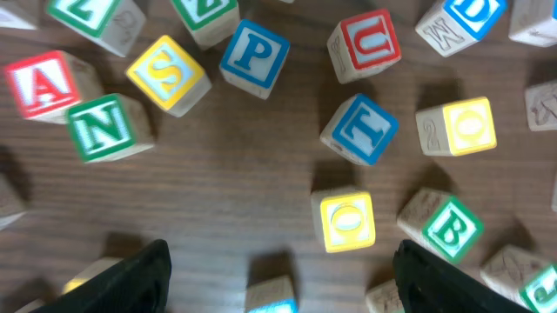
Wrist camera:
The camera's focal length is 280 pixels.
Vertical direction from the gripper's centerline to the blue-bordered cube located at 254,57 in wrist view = up
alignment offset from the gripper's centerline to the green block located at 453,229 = right: 10 centimeters, down: 4 centimeters
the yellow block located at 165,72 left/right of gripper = left
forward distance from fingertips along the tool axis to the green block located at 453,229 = 6 centimeters
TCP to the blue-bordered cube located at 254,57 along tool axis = 9 centimeters
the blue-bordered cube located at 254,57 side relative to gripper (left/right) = left
